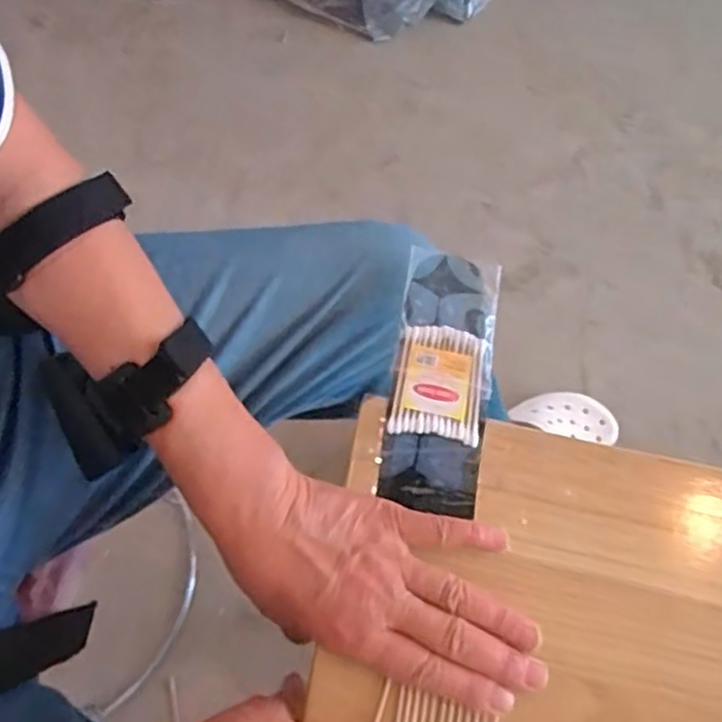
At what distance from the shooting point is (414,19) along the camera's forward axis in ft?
3.774

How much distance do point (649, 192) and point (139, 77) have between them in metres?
0.903

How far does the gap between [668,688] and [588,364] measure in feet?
2.170

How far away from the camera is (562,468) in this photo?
0.442 meters

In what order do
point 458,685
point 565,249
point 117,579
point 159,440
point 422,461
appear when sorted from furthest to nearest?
point 565,249 → point 117,579 → point 422,461 → point 458,685 → point 159,440

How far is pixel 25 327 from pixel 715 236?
1.067 metres

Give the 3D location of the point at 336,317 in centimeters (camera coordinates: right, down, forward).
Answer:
(-1.8, -3.1, 47.1)

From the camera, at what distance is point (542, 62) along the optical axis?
1237 millimetres

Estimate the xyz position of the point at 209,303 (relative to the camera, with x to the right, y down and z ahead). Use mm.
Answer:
(-101, -39, 448)

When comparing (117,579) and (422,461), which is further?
(117,579)

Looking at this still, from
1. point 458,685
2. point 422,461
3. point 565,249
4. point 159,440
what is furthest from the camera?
point 565,249

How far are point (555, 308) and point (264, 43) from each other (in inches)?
27.46

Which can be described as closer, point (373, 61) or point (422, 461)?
point (422, 461)

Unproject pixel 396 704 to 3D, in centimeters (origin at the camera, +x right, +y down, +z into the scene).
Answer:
(1.8, 17.8, 38.6)

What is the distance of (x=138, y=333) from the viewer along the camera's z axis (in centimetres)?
33.2

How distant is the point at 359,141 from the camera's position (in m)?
1.108

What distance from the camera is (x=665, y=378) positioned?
98.9 centimetres

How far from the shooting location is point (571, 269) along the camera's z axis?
106.7 centimetres

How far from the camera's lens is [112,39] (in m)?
1.174

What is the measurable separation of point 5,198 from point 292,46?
1.010 meters

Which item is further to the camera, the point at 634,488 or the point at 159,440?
the point at 634,488

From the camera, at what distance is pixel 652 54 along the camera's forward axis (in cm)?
123.4

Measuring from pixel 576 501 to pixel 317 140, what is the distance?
83.2 cm
